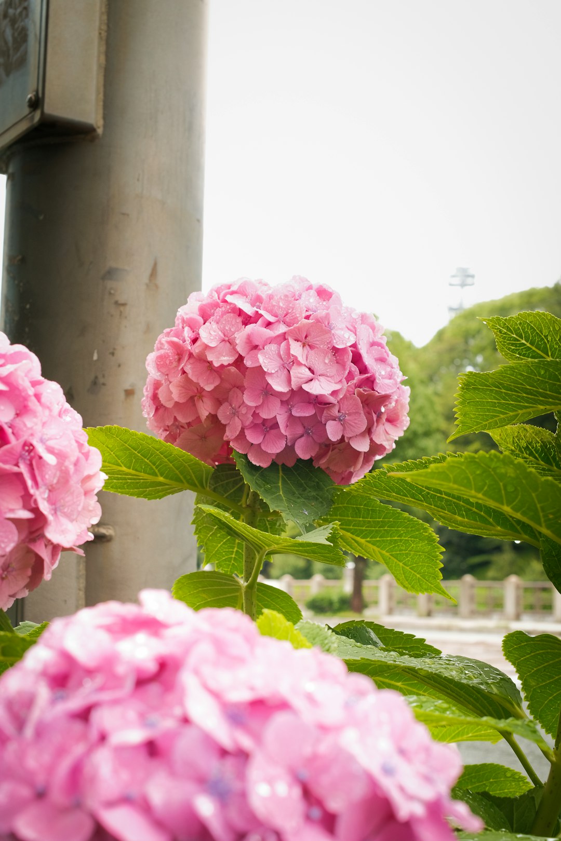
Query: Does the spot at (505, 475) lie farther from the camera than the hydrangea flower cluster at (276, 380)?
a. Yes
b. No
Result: b
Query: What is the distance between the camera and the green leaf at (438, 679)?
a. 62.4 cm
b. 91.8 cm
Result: a
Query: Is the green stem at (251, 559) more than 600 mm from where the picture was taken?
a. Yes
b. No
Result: a
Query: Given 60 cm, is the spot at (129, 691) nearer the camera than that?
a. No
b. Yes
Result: b
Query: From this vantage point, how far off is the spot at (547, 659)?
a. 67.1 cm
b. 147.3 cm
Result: a
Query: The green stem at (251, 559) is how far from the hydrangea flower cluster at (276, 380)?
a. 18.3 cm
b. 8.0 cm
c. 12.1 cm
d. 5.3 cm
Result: c
